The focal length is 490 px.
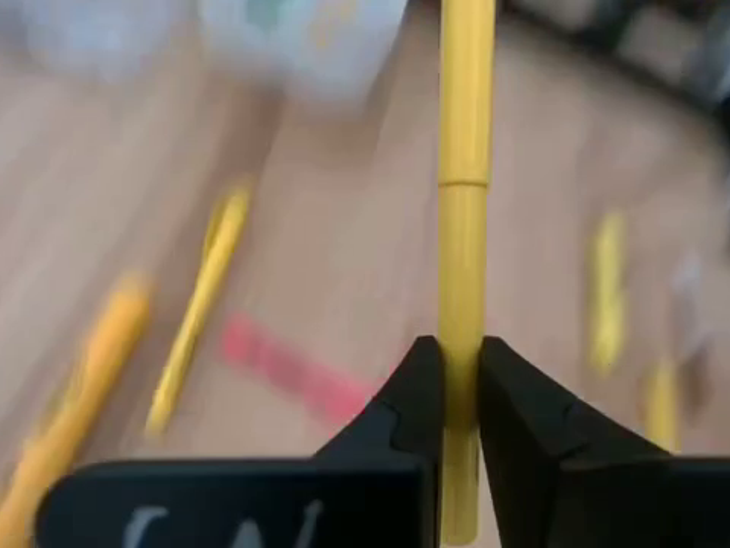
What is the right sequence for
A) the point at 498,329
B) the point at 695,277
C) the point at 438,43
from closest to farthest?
the point at 498,329 < the point at 695,277 < the point at 438,43

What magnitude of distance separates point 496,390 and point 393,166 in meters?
0.304

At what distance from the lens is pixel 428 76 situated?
17.16 inches

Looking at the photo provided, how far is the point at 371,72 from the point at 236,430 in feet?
0.839

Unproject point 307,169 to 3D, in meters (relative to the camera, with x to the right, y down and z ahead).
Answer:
(-0.037, -0.070, 0.340)

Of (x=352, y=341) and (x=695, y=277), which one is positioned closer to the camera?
(x=352, y=341)

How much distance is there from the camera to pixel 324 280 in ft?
0.983

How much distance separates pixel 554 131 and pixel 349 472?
48.2cm

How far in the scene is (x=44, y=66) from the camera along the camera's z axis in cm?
32.0

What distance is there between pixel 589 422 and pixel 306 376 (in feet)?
0.704

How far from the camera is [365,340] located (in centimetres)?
28.7

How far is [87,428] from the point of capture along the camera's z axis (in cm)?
22.2

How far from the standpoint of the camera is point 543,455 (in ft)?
0.192

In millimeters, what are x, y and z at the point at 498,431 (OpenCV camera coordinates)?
(22, 26, 79)

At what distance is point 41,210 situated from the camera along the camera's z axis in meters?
0.273

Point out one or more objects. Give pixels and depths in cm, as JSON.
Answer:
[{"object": "thin yellow marker", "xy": [463, 181], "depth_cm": 9.6}, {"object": "barrel", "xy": [457, 343], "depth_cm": 9.8}]

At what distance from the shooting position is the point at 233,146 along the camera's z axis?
1.087 ft

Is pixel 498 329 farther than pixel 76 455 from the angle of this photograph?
Yes
